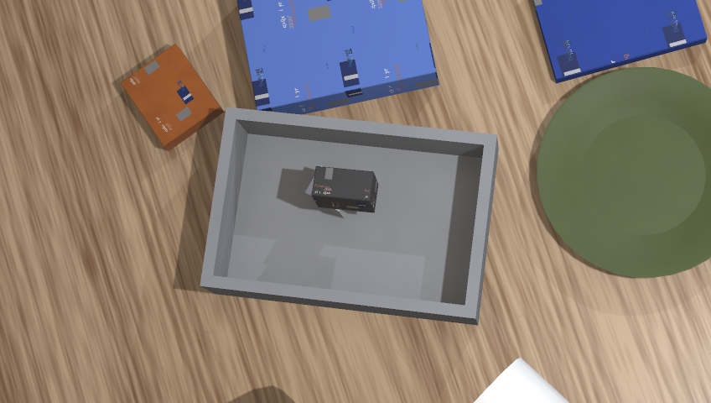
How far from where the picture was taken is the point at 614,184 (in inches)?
65.37

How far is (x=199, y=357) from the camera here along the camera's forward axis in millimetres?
1685

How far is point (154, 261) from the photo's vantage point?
171.0 centimetres

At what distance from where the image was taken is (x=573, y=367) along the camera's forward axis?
163.5 cm

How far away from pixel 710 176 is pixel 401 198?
13.48 inches

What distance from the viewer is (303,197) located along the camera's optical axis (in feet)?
5.578

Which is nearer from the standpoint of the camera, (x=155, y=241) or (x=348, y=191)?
(x=348, y=191)

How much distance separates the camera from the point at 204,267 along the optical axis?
1.625 metres

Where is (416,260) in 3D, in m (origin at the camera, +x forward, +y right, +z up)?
(1.672, 0.068, -0.066)

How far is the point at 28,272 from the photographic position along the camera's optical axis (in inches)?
67.93

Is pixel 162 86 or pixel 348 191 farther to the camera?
pixel 162 86

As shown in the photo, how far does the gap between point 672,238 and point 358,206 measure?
0.347 m

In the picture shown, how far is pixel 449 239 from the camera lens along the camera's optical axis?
5.486 ft

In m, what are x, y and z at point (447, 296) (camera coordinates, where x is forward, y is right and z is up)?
(1.661, 0.102, -0.106)

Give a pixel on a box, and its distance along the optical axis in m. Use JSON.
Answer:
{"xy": [172, 97], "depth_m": 1.714}

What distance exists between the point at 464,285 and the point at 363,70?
26.4cm

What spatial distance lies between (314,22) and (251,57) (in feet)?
0.268
